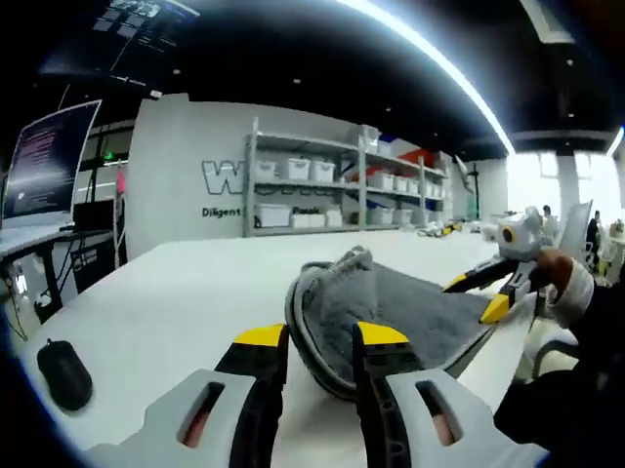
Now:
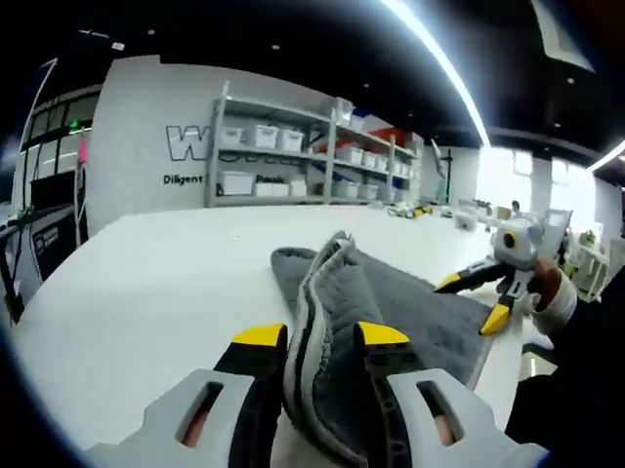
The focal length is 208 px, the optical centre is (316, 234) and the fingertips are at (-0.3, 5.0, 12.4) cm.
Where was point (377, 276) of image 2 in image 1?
[388, 281]
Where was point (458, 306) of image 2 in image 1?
[462, 301]
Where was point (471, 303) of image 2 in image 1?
[475, 298]
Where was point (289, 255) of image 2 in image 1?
[310, 267]
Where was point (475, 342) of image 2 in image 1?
[473, 329]
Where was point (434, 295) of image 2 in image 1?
[440, 295]
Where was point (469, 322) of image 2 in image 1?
[469, 313]
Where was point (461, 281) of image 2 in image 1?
[467, 280]
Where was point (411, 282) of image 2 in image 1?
[421, 285]
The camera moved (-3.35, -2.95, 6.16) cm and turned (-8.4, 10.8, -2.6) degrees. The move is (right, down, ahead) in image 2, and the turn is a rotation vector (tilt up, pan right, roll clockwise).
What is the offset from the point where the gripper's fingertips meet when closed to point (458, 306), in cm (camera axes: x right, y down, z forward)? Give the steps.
Match in image 1: (462, 301)
Lens distortion: large, but it has little effect on this depth
Without the rotation = (462, 301) rotated by (8.4, -10.8, 2.6) degrees = (404, 269)
Parallax in x = 404 - 458 = -54 px
Pixels from centre = 404 - 316 = 88 px
Depth = (focal length * move right - pixels from centre * move ahead) / parallax = (208 * (-3.35) - 88 * 6.16) / (-54) = (-696.8 - 542.08) / (-54) = -1238.88 / (-54) = 22.9 cm
Right of the camera ≈ 20.0 cm
Down from the camera ≈ 10.3 cm
Offset = (right, down, depth) - fingertips = (20.0, 10.3, 22.9) - (-0.3, 5.0, 12.4) = (20.3, 5.3, 10.5) cm
Between the fingers? no
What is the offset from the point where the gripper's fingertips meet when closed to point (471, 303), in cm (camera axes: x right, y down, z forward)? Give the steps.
Match in image 1: (475, 298)
Lens distortion: large, but it has little effect on this depth
Without the rotation = (475, 298) rotated by (8.4, -10.8, 2.6) degrees = (414, 266)
Parallax in x = 414 - 471 = -57 px
Pixels from centre = 414 - 316 = 98 px
Depth = (focal length * move right - pixels from centre * move ahead) / parallax = (208 * (-3.35) - 98 * 6.16) / (-57) = (-696.8 - 603.68) / (-57) = -1300.48 / (-57) = 22.8 cm
Right of the camera ≈ 22.6 cm
Down from the camera ≈ 10.2 cm
Offset = (right, down, depth) - fingertips = (22.6, 10.2, 22.8) - (-0.3, 5.0, 12.4) = (22.9, 5.2, 10.4) cm
Between the fingers? no
